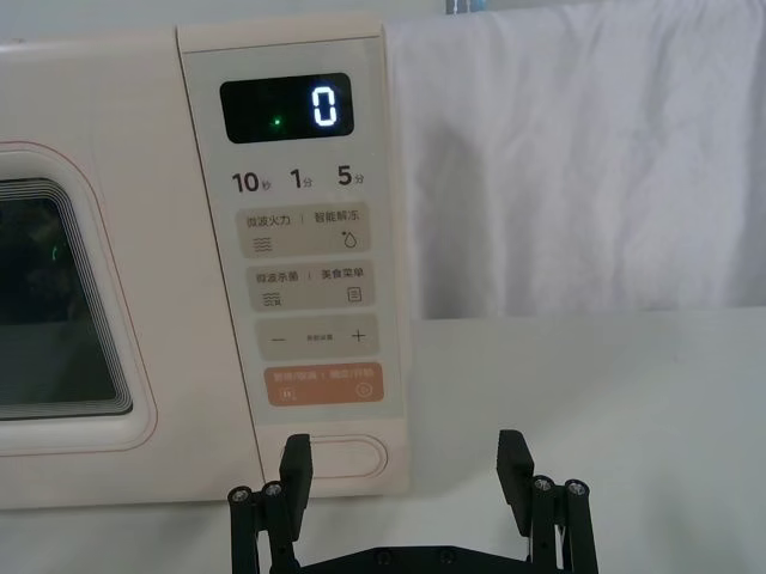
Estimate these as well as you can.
> Please tell me the depth of the wide cream button as seen from the camera. Measure in cm. No need to be exact.
Looks like 25 cm.
> What is the length of the orange key at its widest or tallest, whichever is longer? Measure in cm. No need to be exact.
Around 6 cm long.
> depth from camera for the keypad panel
Measure in cm. No need to be exact.
Maybe 22 cm.
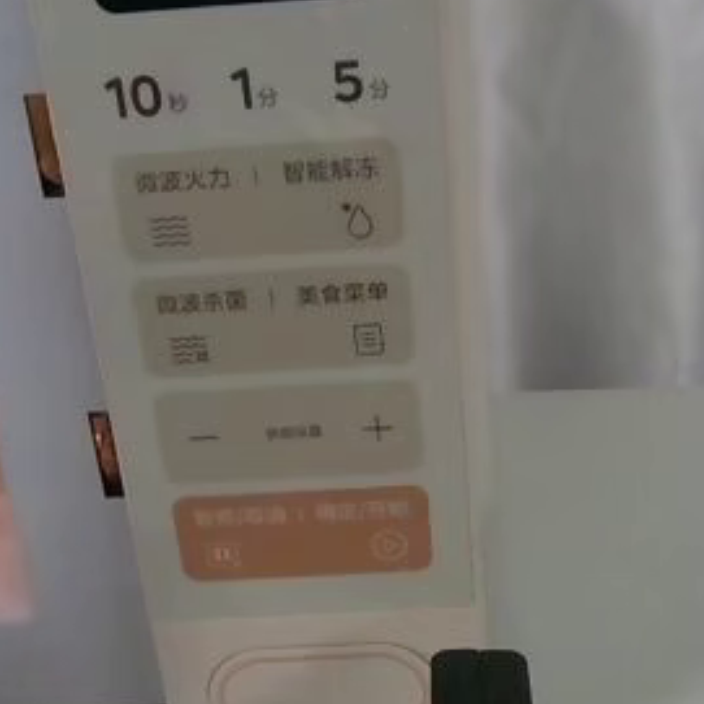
> Please tell me the depth of the keypad panel as seen from the camera. Measure in cm. No need to be exact.
Looks like 21 cm.
> depth from camera for the orange key
Measure in cm. No need to be exact.
Maybe 24 cm.
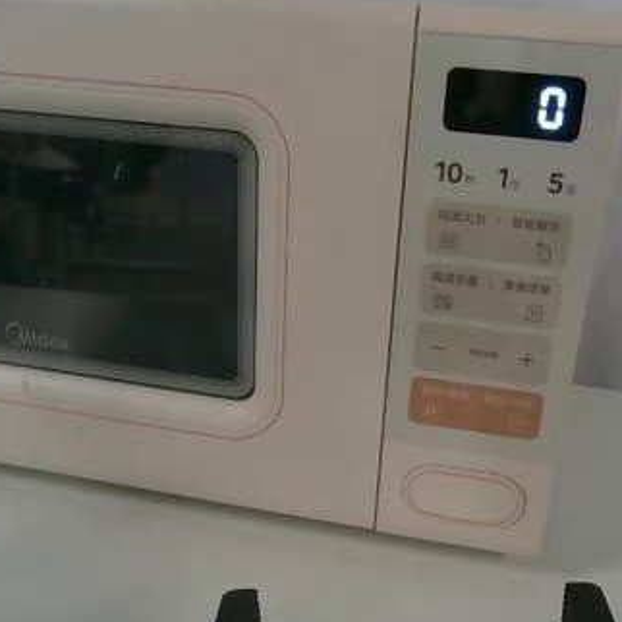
> Please tell me the depth of the wide cream button as seen from the camera. Measure in cm. No need to be exact.
Looks like 36 cm.
